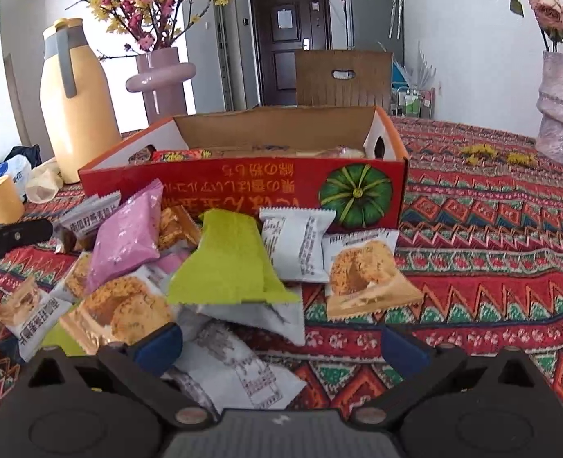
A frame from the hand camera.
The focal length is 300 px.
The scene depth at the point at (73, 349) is 142 mm.
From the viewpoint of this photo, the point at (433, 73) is 1681 mm away.
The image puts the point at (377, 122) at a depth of 367 mm.
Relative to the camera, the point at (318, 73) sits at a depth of 1115 mm.
